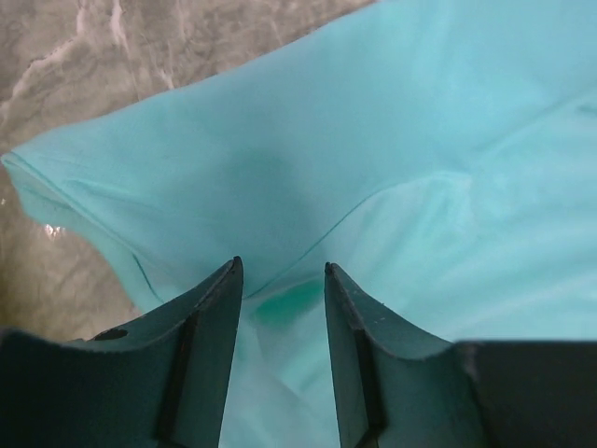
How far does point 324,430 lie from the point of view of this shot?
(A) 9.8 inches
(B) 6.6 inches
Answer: (A)
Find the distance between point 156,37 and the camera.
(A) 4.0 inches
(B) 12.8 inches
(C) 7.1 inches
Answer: (C)
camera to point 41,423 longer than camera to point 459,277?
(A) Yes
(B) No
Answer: (B)
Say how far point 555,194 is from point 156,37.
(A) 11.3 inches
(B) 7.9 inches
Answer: (A)
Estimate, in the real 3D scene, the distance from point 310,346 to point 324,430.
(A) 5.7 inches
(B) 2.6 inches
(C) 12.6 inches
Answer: (B)
